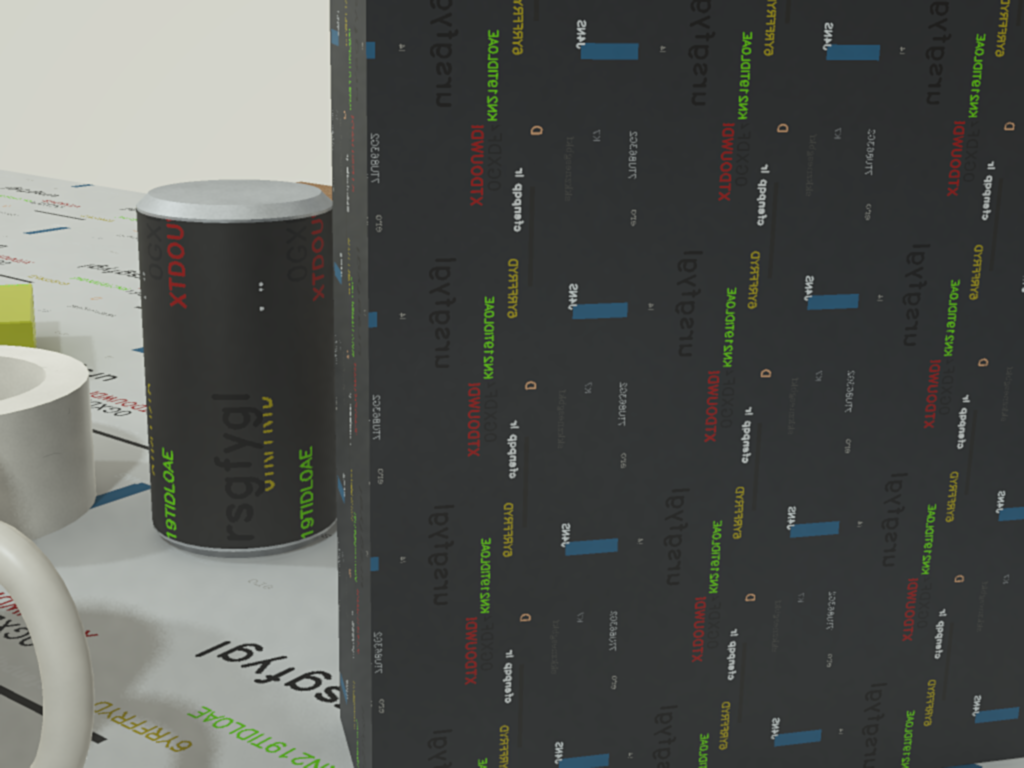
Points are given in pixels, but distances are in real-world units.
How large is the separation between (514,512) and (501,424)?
0.021m

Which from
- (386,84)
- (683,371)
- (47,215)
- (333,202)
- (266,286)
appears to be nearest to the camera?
(386,84)

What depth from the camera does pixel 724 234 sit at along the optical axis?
326 mm

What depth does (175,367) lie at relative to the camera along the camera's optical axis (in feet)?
1.600

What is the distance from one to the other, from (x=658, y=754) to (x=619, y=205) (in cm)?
13.6

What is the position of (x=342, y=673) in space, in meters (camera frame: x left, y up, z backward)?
(0.045, -0.076, -0.389)

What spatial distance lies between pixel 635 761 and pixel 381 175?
0.156 meters

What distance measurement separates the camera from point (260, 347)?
0.484 metres

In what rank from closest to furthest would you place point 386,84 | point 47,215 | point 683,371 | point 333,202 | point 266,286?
1. point 386,84
2. point 683,371
3. point 333,202
4. point 266,286
5. point 47,215

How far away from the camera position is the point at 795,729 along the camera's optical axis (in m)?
0.367

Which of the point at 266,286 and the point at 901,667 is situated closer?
the point at 901,667

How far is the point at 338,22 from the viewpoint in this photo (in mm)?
334

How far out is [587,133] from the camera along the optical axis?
312mm

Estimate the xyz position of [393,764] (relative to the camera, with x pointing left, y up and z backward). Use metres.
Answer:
(0.028, -0.088, -0.342)

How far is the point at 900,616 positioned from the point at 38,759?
204 millimetres

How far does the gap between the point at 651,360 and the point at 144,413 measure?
38.8 cm

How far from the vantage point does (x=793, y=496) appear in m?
0.348

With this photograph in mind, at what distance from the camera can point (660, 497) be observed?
1.114ft

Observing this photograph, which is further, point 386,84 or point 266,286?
point 266,286

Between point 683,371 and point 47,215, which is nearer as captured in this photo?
point 683,371

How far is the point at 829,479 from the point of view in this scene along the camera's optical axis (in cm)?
34.9

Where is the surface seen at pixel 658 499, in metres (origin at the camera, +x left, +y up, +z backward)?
(-0.034, -0.027, -0.340)

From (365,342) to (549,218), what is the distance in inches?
1.88
